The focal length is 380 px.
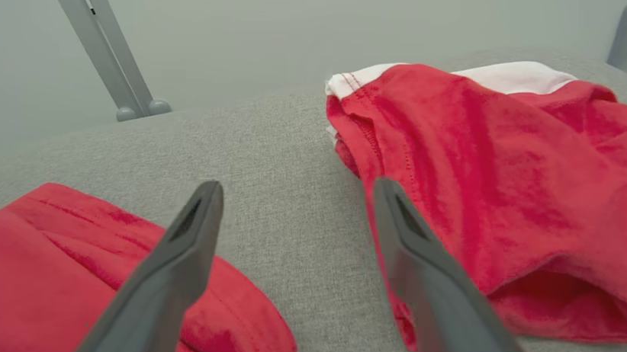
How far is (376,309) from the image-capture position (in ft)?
0.604

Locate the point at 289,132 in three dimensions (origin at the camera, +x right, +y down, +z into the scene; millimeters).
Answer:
(-20, -37, 313)

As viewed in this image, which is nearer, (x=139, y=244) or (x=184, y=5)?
(x=139, y=244)

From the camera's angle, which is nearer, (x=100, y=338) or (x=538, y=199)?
(x=100, y=338)

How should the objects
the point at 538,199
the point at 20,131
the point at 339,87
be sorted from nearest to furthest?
the point at 538,199 < the point at 339,87 < the point at 20,131

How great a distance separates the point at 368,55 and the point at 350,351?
637mm

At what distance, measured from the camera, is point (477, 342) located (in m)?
0.066

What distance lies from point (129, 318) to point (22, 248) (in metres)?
0.198

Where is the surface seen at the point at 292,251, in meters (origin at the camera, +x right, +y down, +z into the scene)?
(-0.012, 0.043, 0.214)

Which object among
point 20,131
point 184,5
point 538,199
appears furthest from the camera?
point 20,131

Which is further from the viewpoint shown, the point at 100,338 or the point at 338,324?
the point at 338,324

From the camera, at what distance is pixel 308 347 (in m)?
0.175

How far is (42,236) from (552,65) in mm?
437

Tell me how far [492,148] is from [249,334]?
0.443ft

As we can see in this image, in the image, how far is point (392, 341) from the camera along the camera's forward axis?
6.78 inches

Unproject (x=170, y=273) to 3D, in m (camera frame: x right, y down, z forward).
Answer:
(-0.029, 0.020, 0.075)

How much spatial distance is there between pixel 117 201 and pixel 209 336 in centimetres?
16.0

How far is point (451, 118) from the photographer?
0.195 metres

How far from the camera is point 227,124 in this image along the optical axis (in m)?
0.346

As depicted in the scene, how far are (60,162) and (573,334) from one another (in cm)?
39.2

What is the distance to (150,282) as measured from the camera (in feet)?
0.238

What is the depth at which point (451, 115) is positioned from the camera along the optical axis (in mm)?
196

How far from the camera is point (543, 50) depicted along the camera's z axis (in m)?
0.400
